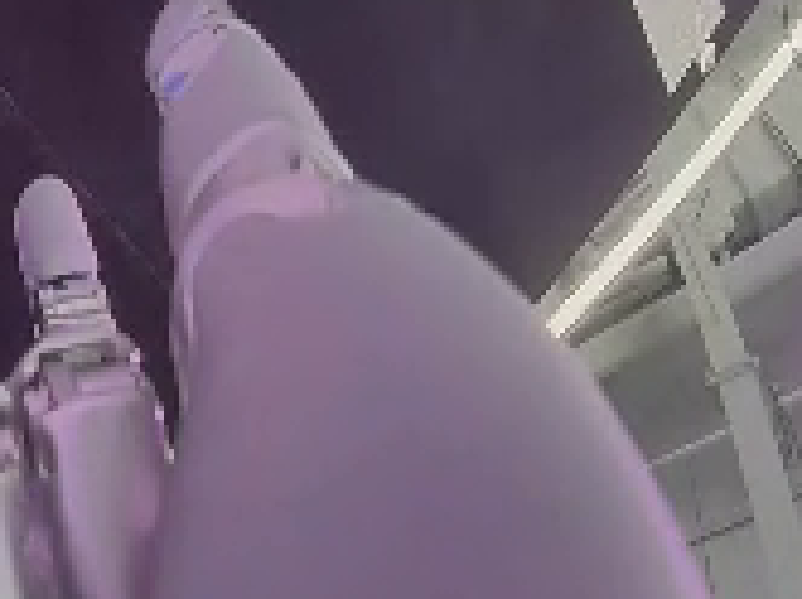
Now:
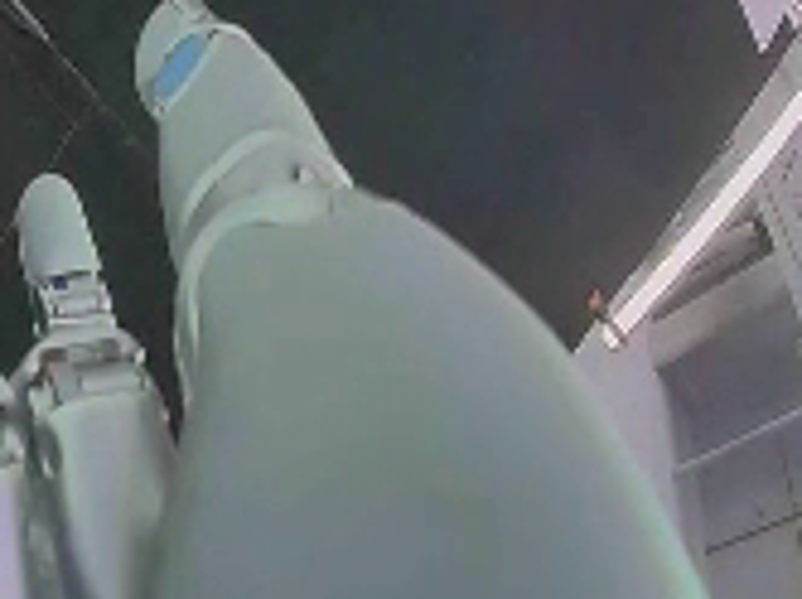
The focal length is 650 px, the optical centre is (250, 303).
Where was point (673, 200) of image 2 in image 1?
[578, 232]
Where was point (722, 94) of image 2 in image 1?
[632, 132]
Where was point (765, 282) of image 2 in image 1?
[676, 315]
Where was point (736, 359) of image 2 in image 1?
[647, 388]
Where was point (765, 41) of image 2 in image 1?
[674, 83]
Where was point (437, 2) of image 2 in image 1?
[350, 27]
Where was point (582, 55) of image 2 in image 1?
[491, 87]
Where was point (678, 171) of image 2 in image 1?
[584, 204]
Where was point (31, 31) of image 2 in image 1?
out of view
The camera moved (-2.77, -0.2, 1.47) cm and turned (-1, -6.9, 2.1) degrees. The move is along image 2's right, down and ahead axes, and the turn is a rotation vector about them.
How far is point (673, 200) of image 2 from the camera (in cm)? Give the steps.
In image 1: (578, 232)
Lens distortion: too large to triangulate
Depth by eye ≈ 106.2 cm
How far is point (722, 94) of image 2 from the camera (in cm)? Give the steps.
In image 1: (632, 132)
Lens distortion: too large to triangulate
Depth by eye ≈ 100.8 cm
